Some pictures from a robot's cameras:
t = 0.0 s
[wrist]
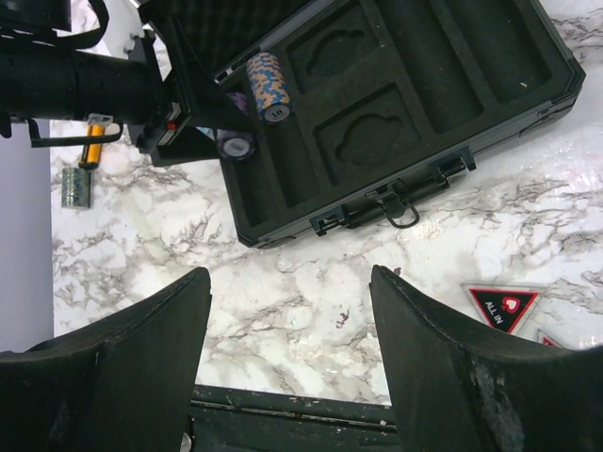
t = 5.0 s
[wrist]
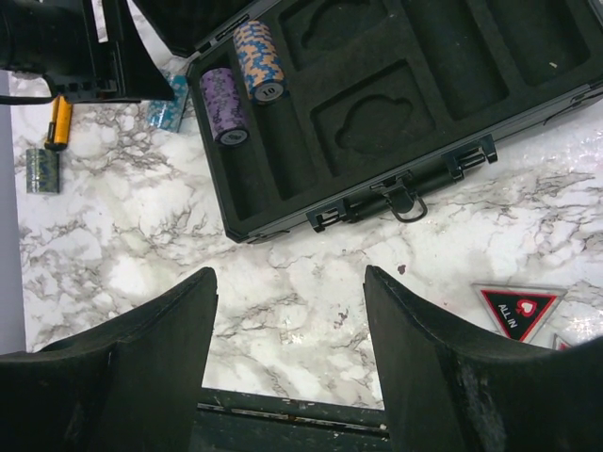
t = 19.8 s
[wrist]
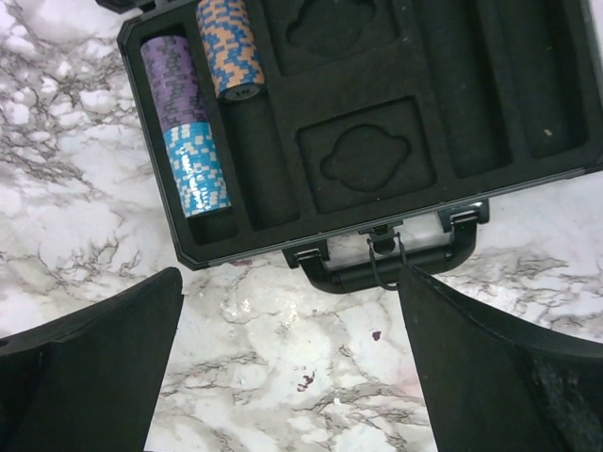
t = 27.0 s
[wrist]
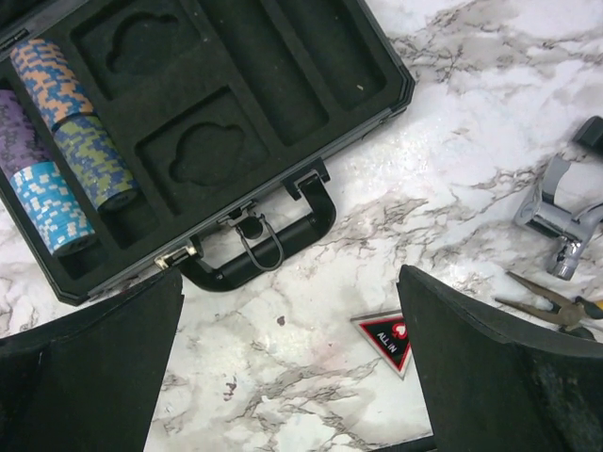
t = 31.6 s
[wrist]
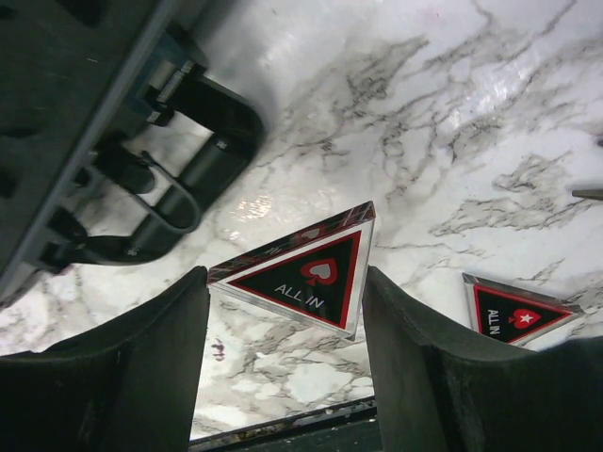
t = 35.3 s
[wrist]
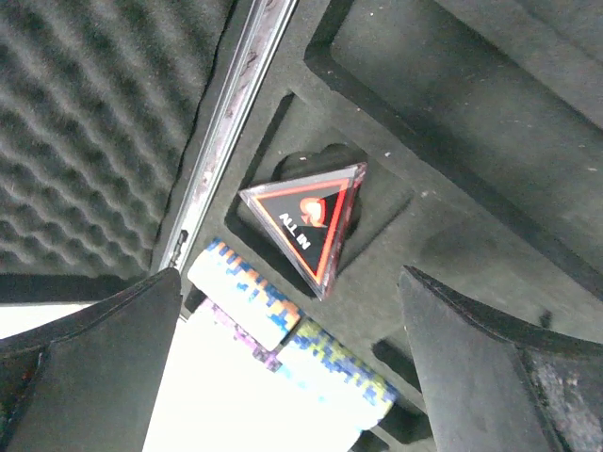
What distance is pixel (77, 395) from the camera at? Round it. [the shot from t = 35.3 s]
8 cm
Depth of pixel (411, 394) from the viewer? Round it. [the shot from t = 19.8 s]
34 cm
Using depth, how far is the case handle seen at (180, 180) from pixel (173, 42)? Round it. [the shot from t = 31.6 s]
8 cm
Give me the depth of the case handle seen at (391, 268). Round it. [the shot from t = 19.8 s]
31 cm
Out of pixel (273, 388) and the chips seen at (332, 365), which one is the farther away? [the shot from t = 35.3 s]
pixel (273, 388)
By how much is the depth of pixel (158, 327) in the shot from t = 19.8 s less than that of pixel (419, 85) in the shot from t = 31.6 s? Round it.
5 cm
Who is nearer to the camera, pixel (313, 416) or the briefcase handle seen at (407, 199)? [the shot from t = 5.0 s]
the briefcase handle seen at (407, 199)
